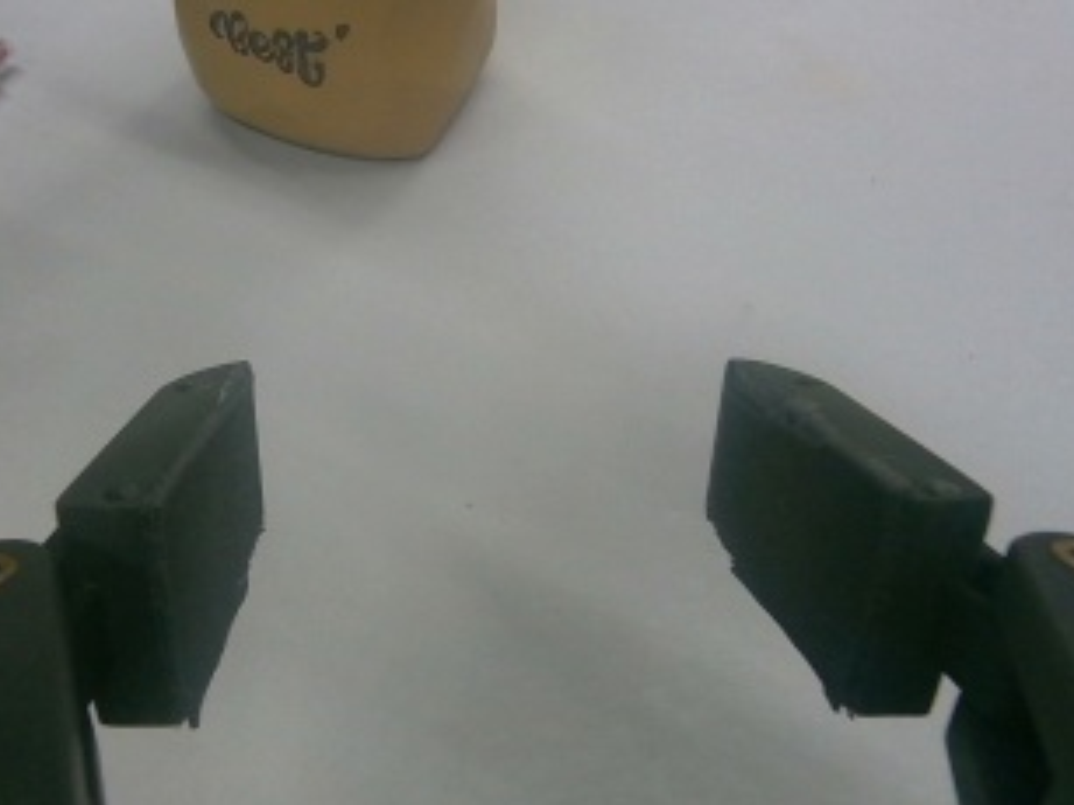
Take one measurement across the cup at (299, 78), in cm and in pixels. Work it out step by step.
Physical span ≈ 7.3 cm
Edge pixels: (197, 78), (474, 78)
Span in the image = 474 - 197 = 277 px
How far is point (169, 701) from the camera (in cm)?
7.3
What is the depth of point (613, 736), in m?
0.130
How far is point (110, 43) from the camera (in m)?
0.236
